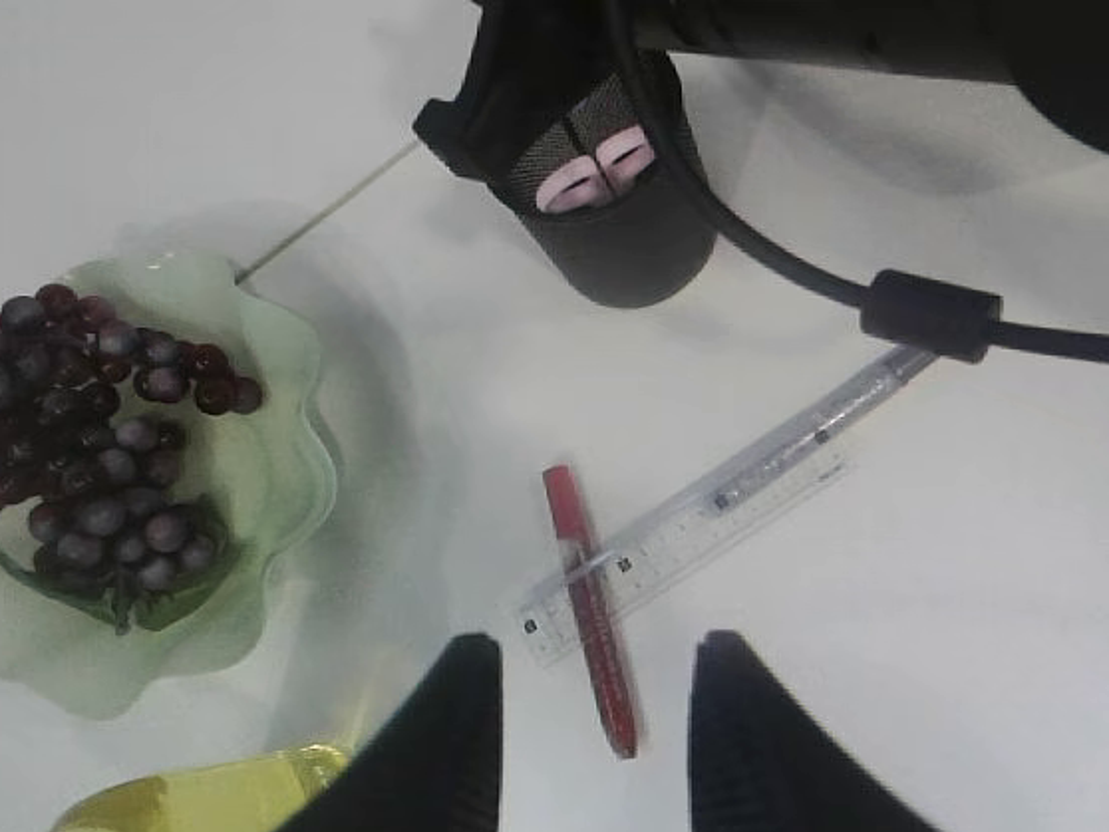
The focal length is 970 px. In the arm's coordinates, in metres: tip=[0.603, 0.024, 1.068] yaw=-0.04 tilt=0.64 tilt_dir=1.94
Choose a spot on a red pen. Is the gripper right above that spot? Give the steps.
Red pen: at (593, 606)
Spot straight below the gripper: (792, 673)
Gap right in the picture ≈ -0.083 m
Gap up in the picture ≈ 0.028 m
Picture right, in the arm's axes = (cos(yaw), sin(yaw)) = (cos(-0.04), sin(-0.04)) = (0.999, -0.040)
Picture up, in the arm's axes = (-sin(yaw), cos(yaw)) = (0.040, 0.999)
Move = gap right * picture right + gap up * picture up = -0.083 * (0.999, -0.040) + 0.028 * (0.040, 0.999) = (-0.082, 0.031) m
Goal = tip + move = (0.603, 0.024) + (-0.082, 0.031) = (0.521, 0.055) m
Length of the move = sqrt((-0.082)^2 + 0.031^2) = 0.088 m
Lined up (within 0.02 m)? 0.088 >= 0.02, so no
